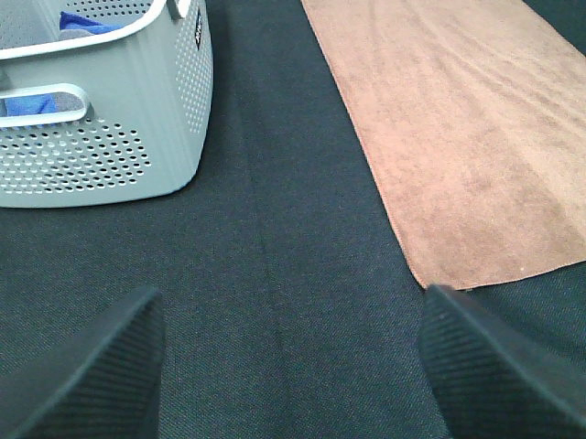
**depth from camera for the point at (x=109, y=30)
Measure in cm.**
Looks like 59.3 centimetres.

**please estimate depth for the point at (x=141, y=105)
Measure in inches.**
14.1 inches.

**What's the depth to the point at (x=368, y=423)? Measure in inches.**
That's 12.2 inches.

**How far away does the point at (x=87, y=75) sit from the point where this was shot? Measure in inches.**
12.7 inches.

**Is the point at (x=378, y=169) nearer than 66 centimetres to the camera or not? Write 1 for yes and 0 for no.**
1

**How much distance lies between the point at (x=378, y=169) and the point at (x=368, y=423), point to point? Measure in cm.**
24.8 centimetres

